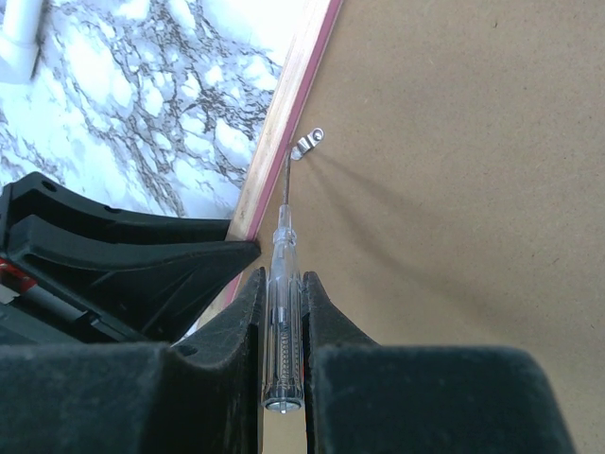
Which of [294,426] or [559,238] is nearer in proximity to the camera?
[559,238]

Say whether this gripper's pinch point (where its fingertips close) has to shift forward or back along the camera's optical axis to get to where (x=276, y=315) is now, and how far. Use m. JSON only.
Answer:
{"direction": "back", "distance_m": 0.031}

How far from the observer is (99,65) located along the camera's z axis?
1.050 ft

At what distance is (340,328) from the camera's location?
0.284ft

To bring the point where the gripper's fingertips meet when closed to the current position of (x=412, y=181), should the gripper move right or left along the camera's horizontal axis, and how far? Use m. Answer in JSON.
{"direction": "right", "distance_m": 0.057}

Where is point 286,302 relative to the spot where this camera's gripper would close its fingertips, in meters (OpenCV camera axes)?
(0.000, 0.005, -0.025)

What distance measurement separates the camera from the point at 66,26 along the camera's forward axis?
341 millimetres

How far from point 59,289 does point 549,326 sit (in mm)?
211

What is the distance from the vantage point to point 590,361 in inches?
5.84

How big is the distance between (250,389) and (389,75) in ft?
0.51

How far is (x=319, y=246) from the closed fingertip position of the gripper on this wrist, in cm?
6.5

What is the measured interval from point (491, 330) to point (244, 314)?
12.5 centimetres

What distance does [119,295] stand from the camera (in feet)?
0.61

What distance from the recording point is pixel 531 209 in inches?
5.97

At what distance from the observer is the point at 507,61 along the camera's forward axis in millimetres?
148

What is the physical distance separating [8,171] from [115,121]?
0.25m

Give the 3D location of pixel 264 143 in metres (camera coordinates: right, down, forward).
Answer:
(-0.023, -0.049, 0.209)

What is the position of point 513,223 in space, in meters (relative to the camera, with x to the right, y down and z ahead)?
(0.088, -0.003, 0.156)

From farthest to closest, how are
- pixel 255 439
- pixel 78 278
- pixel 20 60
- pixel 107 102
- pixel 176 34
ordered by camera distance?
pixel 20 60 → pixel 107 102 → pixel 176 34 → pixel 78 278 → pixel 255 439

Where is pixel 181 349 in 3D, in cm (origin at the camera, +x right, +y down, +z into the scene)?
(-2.5, 2.4, 7.4)

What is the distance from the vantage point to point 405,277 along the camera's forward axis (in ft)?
0.61

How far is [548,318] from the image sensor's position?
15.4cm

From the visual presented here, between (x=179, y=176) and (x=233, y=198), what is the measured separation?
0.06 m

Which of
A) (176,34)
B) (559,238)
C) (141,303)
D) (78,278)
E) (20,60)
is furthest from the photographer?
(20,60)

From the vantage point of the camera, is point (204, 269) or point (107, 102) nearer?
point (204, 269)

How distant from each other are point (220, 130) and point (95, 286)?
0.423 ft
